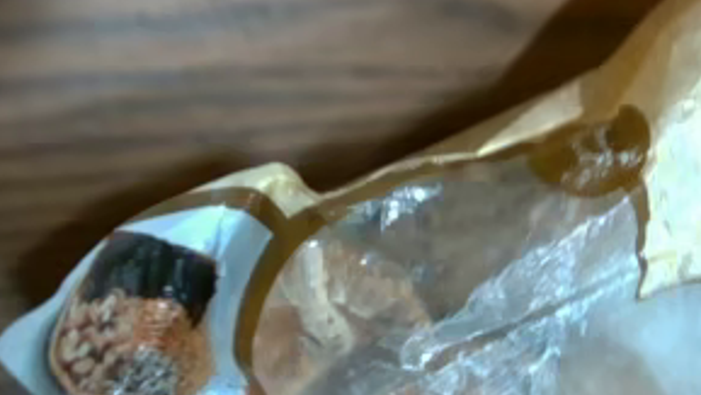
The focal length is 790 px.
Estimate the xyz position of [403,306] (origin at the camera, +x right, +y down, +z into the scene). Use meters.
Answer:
(0.011, 0.022, 0.156)

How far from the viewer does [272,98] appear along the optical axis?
16.2cm

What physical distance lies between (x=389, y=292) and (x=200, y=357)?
38mm

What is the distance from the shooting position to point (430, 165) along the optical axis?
0.539ft

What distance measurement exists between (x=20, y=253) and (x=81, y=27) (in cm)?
4.4

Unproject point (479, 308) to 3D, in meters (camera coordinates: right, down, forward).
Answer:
(0.027, 0.023, 0.160)

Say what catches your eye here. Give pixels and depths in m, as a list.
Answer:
- snack bag (551,318): 0.167 m

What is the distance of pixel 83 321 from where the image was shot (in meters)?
0.141

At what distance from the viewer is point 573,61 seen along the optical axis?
0.600ft

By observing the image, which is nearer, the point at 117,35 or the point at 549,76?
the point at 117,35

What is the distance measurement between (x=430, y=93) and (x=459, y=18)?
0.017 m

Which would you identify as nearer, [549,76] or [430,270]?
[430,270]

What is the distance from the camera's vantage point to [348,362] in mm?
155

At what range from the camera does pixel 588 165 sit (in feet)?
0.525

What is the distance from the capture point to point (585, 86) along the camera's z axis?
0.175 m

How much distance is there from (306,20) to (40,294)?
0.075m

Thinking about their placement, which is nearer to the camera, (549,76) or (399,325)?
(399,325)

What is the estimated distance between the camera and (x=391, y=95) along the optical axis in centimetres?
17.0
